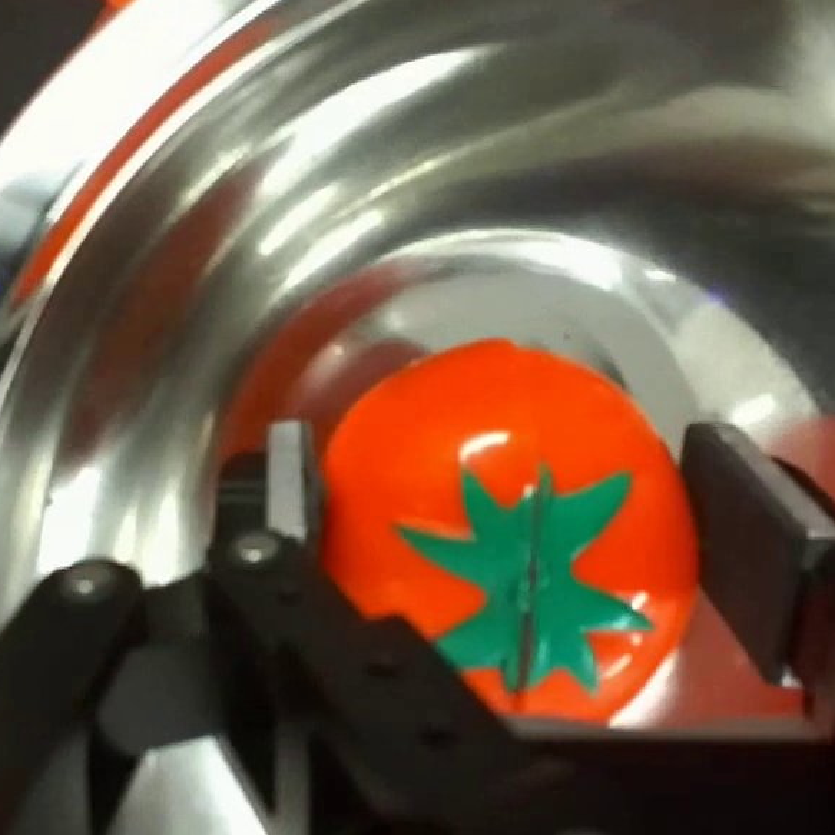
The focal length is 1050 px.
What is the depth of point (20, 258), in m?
0.13
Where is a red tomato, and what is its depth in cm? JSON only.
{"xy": [532, 483], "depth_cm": 14.4}
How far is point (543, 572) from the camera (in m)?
0.14
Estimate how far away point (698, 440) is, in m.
0.16
